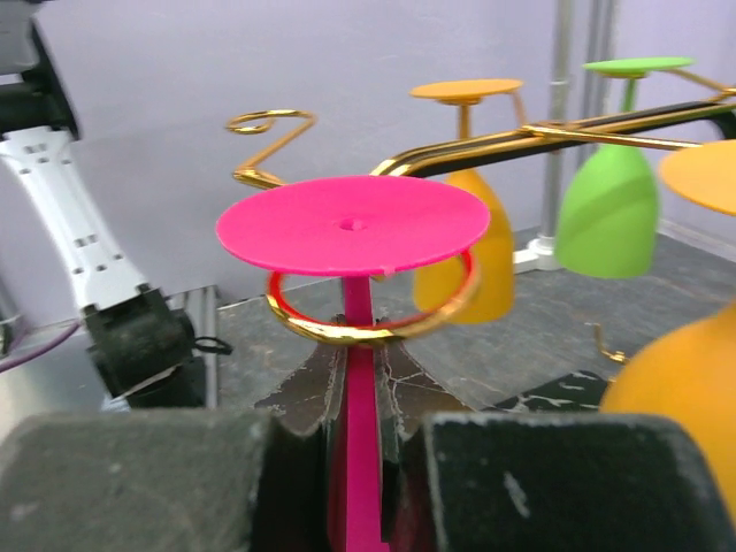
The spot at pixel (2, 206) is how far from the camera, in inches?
Estimated at 24.1 in.

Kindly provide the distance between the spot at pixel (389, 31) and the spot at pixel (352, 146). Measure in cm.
Best guess: 17.7 cm.

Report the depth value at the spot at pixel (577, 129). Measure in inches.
The spot at pixel (577, 129) sits about 9.1 in away.

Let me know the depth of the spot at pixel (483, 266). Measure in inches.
Maybe 12.9 in.

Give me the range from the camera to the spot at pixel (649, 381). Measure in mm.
The camera is 179 mm from the spot at pixel (649, 381).

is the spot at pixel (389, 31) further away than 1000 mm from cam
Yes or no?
No.

